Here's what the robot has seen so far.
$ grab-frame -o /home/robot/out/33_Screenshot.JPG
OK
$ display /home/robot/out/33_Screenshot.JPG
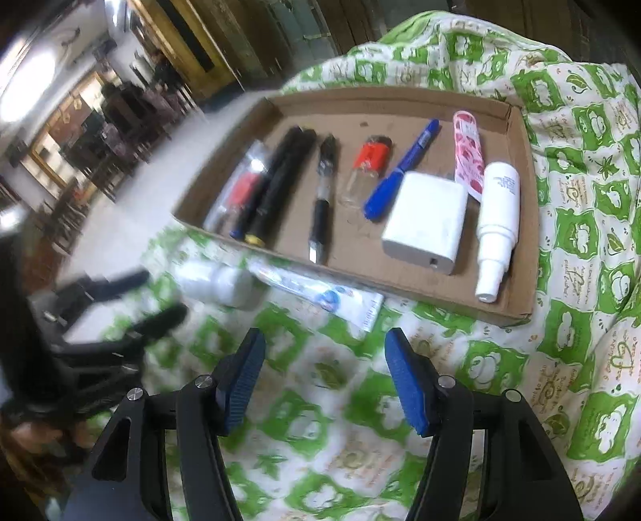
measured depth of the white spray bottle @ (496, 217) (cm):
11.9
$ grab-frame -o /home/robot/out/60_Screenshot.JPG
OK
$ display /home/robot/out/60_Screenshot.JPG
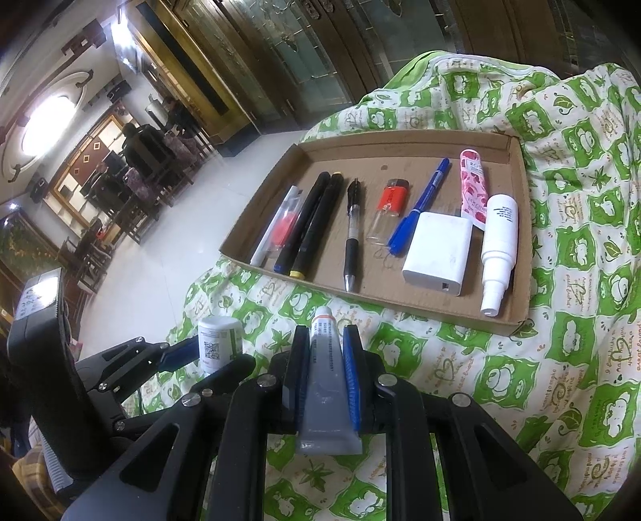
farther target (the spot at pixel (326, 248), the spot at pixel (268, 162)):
spot at pixel (268, 162)
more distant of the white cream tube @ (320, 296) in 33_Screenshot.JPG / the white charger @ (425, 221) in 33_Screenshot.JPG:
white cream tube
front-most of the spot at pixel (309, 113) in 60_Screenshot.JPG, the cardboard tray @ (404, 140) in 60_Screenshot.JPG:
cardboard tray @ (404, 140) in 60_Screenshot.JPG
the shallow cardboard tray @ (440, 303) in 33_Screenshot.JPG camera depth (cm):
12.2
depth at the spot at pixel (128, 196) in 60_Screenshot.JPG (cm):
215.0
